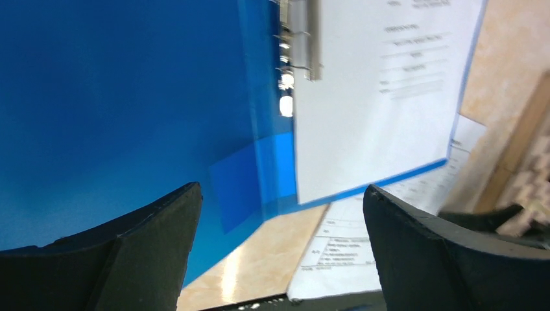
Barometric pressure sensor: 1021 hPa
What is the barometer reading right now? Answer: 1021 hPa
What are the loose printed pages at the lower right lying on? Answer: They are lying on the tan surface, next to and partly under the blue folder.
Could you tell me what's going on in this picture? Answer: Two black gripper fingers hover over an open blue folder with metal fittings and printed sheets, lying on a tan surface.
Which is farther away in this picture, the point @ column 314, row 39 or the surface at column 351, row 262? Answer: Farther: the surface at column 351, row 262
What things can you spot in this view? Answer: A blue binder, printed papers, a tan surface, black gripper fingers
